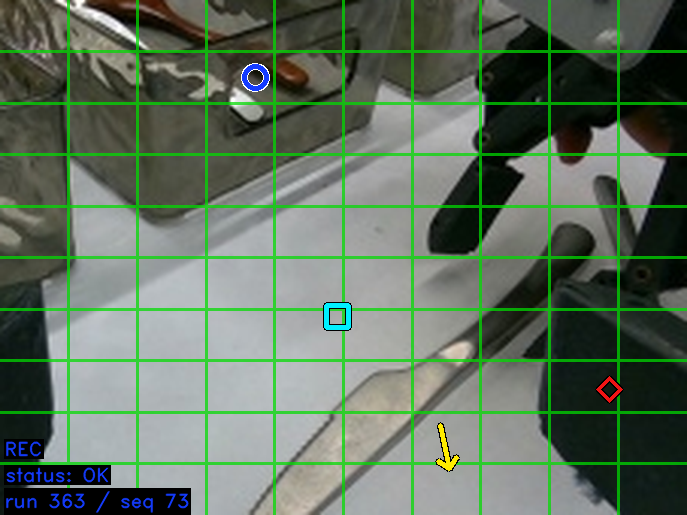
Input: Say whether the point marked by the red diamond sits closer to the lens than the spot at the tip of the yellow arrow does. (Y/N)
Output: Y
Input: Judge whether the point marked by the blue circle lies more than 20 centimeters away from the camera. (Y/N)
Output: Y
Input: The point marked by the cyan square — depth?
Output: 25.2 centimeters
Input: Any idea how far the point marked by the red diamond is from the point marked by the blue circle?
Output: 32.7 centimeters
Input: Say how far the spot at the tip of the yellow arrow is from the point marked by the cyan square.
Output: 6.9 centimeters
